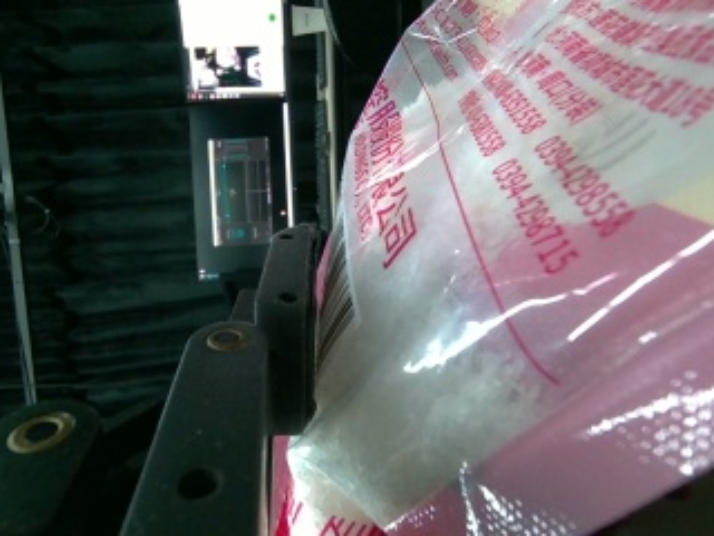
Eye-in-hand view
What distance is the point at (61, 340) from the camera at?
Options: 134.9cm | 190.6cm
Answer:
190.6cm
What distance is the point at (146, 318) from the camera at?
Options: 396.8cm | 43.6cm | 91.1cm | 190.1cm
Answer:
190.1cm
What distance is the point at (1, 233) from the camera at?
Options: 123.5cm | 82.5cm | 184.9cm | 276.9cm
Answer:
184.9cm
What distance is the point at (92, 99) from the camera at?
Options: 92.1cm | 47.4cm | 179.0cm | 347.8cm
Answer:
179.0cm
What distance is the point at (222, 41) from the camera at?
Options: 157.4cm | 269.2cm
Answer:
157.4cm
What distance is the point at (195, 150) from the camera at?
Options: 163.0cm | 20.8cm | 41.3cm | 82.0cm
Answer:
163.0cm
